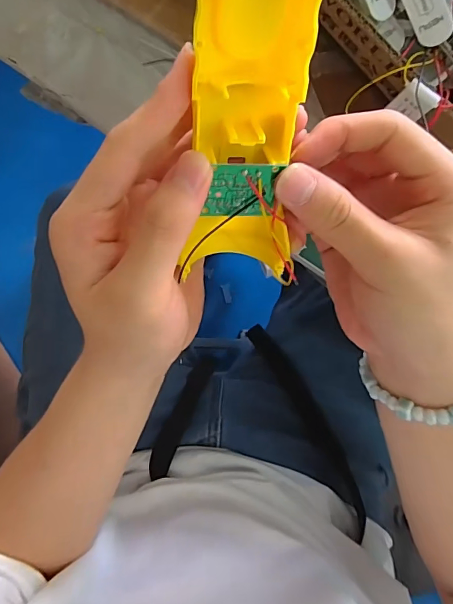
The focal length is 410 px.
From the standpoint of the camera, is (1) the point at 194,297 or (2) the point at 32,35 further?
(2) the point at 32,35

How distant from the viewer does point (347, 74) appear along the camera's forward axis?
320 mm

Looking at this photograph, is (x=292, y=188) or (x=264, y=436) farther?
(x=264, y=436)

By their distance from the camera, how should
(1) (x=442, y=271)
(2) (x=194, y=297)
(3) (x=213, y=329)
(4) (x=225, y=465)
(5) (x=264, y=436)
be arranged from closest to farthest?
(1) (x=442, y=271), (2) (x=194, y=297), (4) (x=225, y=465), (5) (x=264, y=436), (3) (x=213, y=329)

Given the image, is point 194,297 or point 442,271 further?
point 194,297

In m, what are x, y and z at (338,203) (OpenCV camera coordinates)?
(0.044, -0.040, 0.163)

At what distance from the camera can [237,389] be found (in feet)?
1.63

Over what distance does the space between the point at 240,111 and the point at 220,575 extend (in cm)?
31.5

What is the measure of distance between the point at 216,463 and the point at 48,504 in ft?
0.60

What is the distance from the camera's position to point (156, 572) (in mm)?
325

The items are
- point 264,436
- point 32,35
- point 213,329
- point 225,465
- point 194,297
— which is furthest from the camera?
point 213,329

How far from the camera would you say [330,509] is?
433 millimetres

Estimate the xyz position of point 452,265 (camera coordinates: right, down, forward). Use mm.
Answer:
(90, -16, 173)

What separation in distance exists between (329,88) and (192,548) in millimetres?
376

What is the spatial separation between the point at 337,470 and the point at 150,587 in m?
0.22

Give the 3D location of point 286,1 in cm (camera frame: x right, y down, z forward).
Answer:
(2.1, -10.3, 12.9)

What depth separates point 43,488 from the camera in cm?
25.7

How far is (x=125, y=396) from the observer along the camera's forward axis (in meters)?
0.22

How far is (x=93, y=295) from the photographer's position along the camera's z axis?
15.9 centimetres

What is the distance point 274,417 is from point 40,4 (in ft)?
1.52

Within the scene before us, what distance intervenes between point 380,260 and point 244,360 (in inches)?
17.35

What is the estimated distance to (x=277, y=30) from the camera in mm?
137

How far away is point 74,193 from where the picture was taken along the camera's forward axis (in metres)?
0.15
